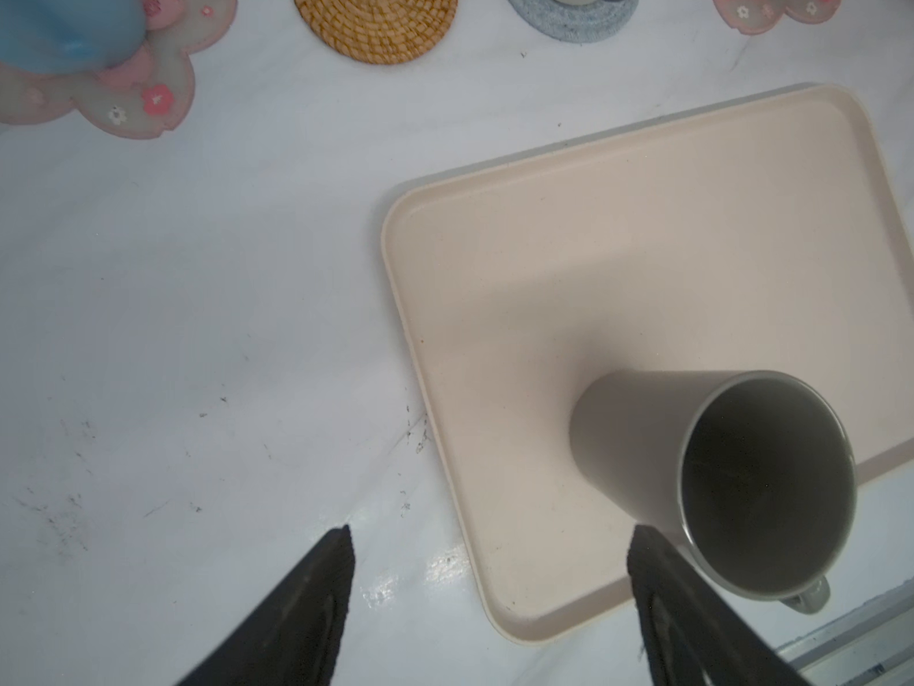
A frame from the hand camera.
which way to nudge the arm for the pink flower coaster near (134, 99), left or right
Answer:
I'd say left.
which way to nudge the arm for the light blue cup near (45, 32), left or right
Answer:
I'd say left.
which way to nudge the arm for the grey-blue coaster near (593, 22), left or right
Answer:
I'd say right.
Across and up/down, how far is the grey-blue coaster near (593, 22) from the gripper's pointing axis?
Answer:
Aligning the claw with the grey-blue coaster near (593, 22) in the gripper's frame takes 8 centimeters to the right and 15 centimeters up.
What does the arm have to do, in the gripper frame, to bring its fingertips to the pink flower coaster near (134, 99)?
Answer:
The gripper should go 21 centimeters to the left, 10 centimeters up and 20 centimeters forward.
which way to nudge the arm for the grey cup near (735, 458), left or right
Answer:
I'd say right.
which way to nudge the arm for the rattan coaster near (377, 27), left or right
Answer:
I'd say left.
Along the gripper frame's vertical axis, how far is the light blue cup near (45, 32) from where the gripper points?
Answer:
The gripper's vertical error to the light blue cup near (45, 32), expressed in its own frame, is 12 centimeters up.
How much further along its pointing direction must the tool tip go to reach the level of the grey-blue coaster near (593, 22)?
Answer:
28 centimeters more.
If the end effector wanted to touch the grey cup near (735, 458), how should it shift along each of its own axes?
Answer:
The fingertips will meet the grey cup near (735, 458) after a gripper-frame move of 13 centimeters to the right, 6 centimeters down and 9 centimeters forward.
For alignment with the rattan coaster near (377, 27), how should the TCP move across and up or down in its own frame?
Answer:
Aligning the claw with the rattan coaster near (377, 27) in the gripper's frame takes 7 centimeters to the left and 14 centimeters up.
